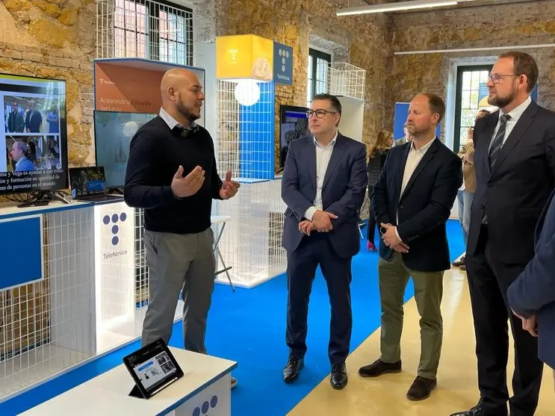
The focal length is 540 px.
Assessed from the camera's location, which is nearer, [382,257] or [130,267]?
[382,257]

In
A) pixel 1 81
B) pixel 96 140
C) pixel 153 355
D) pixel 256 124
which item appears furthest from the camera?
pixel 256 124

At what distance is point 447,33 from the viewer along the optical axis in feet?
32.7

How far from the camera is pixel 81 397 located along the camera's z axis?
6.38ft

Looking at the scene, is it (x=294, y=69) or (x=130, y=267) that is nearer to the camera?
(x=130, y=267)

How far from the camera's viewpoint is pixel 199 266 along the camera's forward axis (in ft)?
9.57

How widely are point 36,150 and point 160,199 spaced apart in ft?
4.25

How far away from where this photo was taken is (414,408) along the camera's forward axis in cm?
303

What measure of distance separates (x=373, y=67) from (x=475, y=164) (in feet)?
24.6

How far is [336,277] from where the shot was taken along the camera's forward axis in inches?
129

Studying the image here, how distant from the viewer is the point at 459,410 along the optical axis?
3017mm

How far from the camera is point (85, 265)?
12.1ft

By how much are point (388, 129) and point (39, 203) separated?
835 centimetres

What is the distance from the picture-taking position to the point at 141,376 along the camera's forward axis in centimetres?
196

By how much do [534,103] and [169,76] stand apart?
1813 mm

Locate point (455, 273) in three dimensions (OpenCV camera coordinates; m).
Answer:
(2.05, 0.76, 6.18)

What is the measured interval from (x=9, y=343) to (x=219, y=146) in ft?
9.50

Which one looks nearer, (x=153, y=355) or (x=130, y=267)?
(x=153, y=355)

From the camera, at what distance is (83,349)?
3714 mm

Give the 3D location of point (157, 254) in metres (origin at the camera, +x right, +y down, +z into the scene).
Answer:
(-0.63, 0.24, 2.83)

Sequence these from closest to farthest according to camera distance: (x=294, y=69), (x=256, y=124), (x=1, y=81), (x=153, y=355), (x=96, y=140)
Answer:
(x=153, y=355)
(x=1, y=81)
(x=96, y=140)
(x=256, y=124)
(x=294, y=69)

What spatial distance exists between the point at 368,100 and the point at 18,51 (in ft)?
23.5

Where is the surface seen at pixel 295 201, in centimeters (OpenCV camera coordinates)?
(11, -4, 328)
